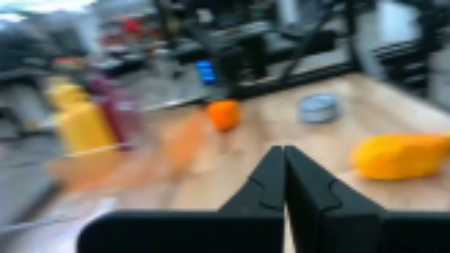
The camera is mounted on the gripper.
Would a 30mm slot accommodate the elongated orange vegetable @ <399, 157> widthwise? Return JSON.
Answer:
{"result": false}
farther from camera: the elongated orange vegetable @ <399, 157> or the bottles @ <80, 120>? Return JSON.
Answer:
{"result": "bottles"}
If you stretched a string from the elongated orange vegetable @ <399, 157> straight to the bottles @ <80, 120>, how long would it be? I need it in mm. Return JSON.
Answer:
{"result_mm": 536}
